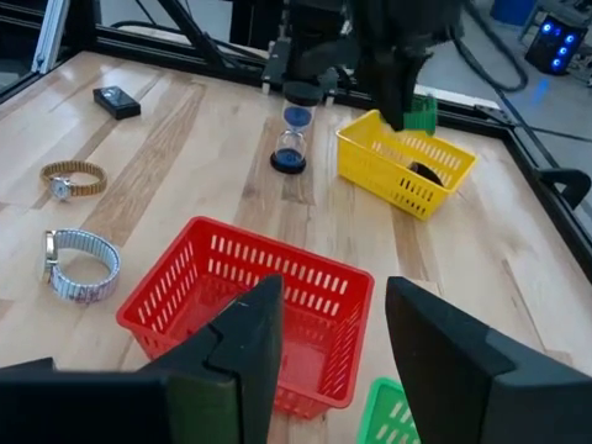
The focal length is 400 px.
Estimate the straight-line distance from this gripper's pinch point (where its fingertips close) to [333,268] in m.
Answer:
0.20

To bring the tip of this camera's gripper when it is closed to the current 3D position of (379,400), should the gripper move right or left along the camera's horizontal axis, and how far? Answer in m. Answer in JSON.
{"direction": "right", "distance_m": 0.040}

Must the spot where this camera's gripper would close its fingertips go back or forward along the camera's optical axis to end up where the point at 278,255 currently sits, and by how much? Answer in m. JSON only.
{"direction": "forward", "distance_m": 0.213}

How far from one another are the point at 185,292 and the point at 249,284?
53mm

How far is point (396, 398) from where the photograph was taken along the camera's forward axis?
0.24 m

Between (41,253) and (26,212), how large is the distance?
56mm

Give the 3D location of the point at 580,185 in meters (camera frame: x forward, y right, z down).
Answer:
(0.576, 0.414, -0.053)

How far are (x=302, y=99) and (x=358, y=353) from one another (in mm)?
290

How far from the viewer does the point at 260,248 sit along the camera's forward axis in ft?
1.06

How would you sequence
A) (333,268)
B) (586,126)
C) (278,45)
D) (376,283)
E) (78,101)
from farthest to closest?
(586,126), (278,45), (78,101), (376,283), (333,268)

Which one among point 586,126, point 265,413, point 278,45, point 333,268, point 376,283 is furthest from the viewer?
point 586,126

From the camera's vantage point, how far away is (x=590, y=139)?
3.01m

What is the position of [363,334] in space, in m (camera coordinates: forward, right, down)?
(0.269, 0.045, 0.076)

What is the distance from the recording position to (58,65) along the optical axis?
0.60 meters

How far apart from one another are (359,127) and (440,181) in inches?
4.90

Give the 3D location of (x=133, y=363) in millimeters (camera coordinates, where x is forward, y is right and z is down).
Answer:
(283, -115, 100)

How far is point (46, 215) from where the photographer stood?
1.221 feet

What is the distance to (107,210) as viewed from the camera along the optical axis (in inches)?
15.40

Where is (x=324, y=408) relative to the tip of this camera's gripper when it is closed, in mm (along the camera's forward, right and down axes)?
(135, 6, 95)

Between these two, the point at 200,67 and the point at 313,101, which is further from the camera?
the point at 200,67

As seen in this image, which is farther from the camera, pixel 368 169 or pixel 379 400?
pixel 368 169

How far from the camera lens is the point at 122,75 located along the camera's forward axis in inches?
24.06

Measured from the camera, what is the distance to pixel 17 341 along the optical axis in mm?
280

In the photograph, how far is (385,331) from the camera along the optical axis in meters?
0.34

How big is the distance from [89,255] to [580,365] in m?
0.44

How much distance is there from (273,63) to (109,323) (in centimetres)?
51.9

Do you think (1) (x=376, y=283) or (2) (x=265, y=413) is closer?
(2) (x=265, y=413)
